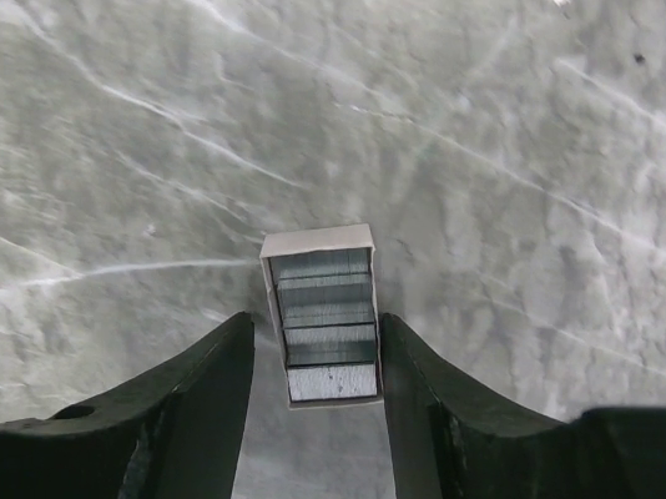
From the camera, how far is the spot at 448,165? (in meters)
0.133 m
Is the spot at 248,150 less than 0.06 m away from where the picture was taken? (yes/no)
no
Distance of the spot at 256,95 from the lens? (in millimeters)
126 mm
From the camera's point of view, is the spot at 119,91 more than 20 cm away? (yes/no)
no
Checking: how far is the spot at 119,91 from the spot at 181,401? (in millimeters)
83 mm
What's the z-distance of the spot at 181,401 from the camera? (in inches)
3.2 in
